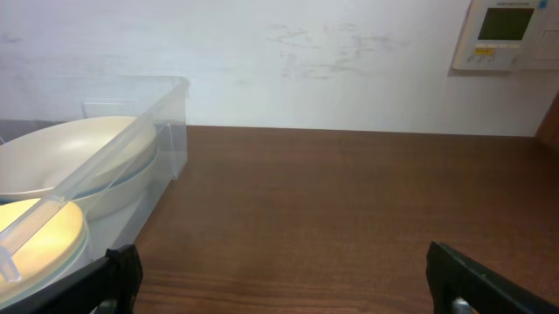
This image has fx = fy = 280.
Q: How much lateral travel brings the tool tip in line with the container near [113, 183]?
A. left 17.3 cm
B. right 17.3 cm
A: A
Q: If the hand keeps moving straight where it points, how far until the fingertips are level with the container?
A. 18.4 cm
B. 27.0 cm
A: A
